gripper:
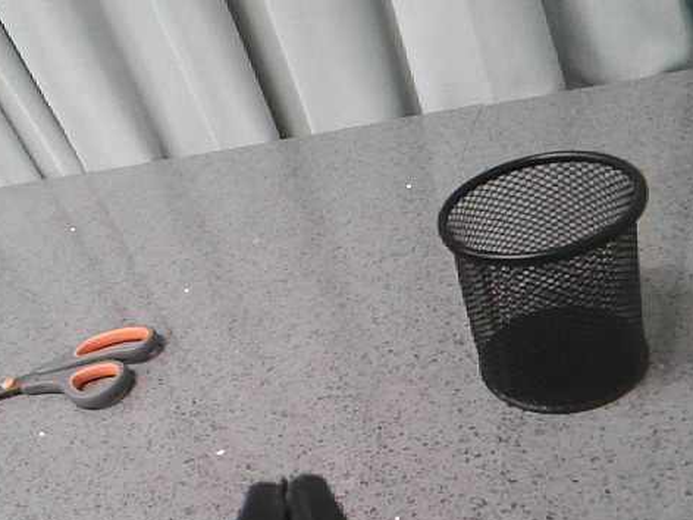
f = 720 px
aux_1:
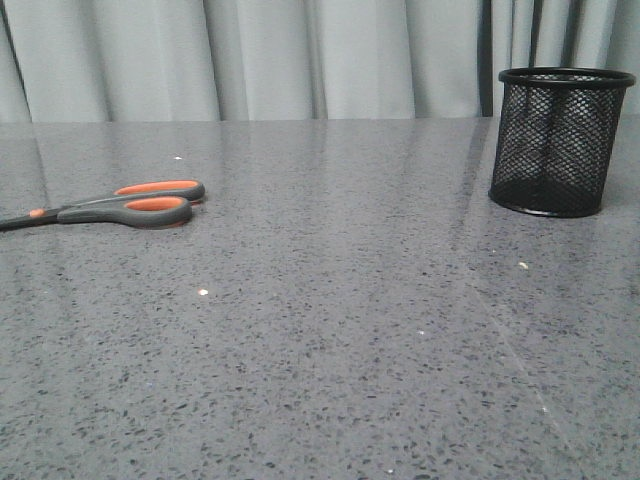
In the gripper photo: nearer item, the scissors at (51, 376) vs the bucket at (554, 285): The bucket
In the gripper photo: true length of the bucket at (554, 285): 126 millimeters
